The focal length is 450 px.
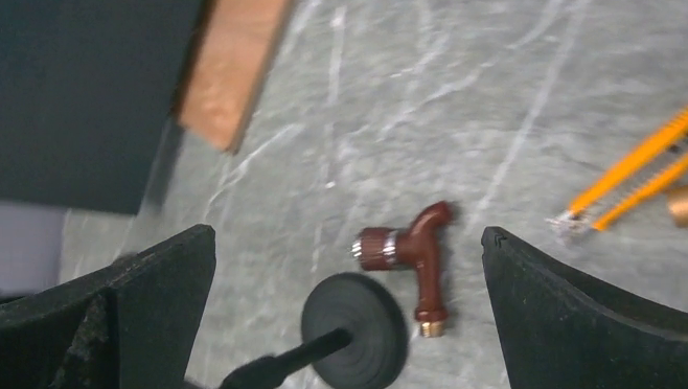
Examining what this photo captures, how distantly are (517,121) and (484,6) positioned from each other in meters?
0.10

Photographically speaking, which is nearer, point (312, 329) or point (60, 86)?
point (312, 329)

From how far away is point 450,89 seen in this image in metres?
0.38

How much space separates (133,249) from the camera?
62.8 cm

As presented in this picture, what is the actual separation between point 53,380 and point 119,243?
24.76 inches

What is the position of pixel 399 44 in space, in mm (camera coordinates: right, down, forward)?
(51, -135, 403)

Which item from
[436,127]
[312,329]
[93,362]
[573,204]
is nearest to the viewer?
[93,362]

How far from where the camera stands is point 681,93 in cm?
28.5

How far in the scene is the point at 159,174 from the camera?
597 millimetres

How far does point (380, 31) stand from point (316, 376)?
13.27 inches

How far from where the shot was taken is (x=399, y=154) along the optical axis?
1.318ft

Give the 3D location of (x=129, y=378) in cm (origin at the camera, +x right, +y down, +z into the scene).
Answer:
(-4.6, 3.9, 9.9)

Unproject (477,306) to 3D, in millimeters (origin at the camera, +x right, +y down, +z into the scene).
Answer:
(107, 90, 362)

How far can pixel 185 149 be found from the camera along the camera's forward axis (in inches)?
22.37

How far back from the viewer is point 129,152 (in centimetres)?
53.7

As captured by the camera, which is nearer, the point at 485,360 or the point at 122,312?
the point at 122,312

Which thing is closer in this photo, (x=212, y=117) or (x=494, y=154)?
(x=494, y=154)

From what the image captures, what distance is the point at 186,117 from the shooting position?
54.9 cm

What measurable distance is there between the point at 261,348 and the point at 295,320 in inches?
2.28

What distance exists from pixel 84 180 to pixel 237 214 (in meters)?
0.18

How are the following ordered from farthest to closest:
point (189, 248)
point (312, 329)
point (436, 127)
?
point (312, 329), point (436, 127), point (189, 248)

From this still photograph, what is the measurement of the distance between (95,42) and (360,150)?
30.1 centimetres

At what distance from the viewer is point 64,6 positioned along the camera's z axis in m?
0.45
